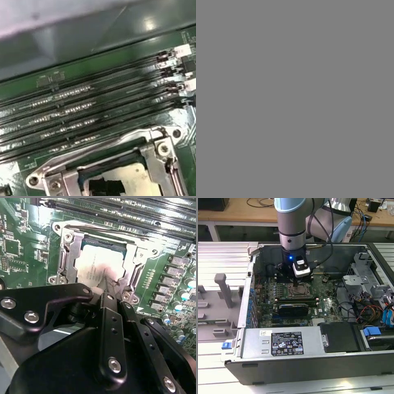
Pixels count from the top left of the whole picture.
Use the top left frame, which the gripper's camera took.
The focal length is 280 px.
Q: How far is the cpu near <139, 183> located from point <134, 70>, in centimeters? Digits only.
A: 7.0
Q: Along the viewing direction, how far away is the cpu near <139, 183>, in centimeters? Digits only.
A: 17.8
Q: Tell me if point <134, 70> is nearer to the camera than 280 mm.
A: Yes
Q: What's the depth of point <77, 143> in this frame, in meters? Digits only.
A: 0.179
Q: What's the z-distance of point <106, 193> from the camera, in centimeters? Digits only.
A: 14.2
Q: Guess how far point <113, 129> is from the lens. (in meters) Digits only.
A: 0.181
